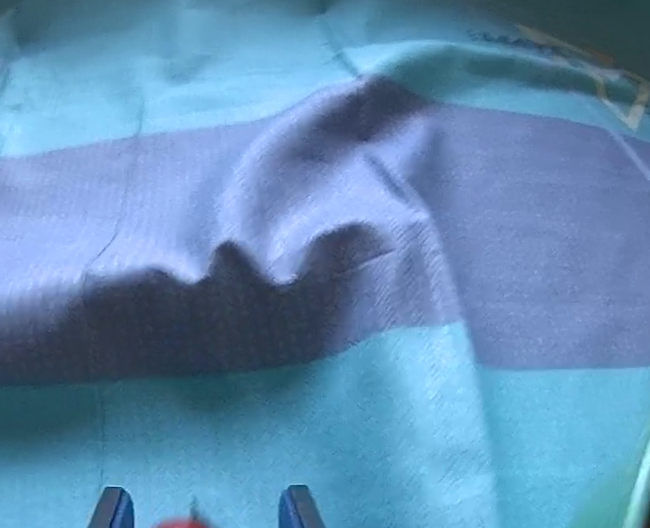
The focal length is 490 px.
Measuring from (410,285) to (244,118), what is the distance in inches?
5.91

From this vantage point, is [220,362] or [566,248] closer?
[220,362]

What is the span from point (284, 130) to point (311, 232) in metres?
0.070

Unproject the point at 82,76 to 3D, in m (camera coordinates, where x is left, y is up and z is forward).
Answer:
(0.153, 0.136, 0.292)

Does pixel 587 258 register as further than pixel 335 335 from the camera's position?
Yes

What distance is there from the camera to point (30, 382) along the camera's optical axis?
148 mm

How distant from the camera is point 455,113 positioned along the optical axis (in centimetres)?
27.1

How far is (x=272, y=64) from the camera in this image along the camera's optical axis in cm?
29.9

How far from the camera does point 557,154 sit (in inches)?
10.31

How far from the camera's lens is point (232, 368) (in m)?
0.158

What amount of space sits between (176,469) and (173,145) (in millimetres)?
167

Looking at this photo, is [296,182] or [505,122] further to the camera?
[505,122]

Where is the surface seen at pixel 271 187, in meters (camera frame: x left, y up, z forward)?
(0.020, 0.030, 0.192)

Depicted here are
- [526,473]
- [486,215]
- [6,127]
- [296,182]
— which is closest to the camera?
[526,473]

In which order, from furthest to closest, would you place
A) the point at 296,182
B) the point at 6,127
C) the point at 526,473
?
the point at 6,127 > the point at 296,182 > the point at 526,473

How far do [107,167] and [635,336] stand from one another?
0.266 metres

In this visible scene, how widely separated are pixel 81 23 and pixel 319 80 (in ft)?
0.652

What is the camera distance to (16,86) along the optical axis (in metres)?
0.287

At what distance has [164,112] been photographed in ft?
0.870

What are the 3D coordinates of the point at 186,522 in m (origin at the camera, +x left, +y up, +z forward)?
(0.036, -0.070, 0.117)

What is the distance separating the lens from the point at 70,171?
233 mm

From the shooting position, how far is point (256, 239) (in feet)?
0.541

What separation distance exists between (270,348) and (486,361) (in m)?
0.081
